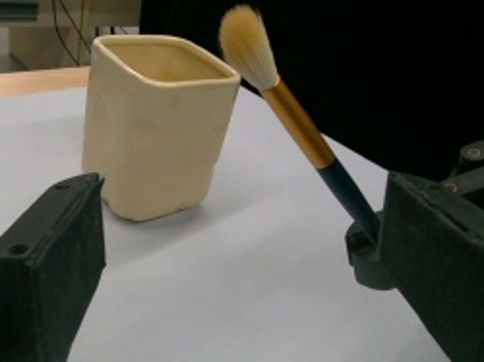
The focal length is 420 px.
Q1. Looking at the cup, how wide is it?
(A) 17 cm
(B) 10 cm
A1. B

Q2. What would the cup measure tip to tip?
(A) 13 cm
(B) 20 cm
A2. A

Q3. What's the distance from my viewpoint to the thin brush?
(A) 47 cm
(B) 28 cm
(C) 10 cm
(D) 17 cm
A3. C

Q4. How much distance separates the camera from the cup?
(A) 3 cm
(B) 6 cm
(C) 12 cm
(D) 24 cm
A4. D

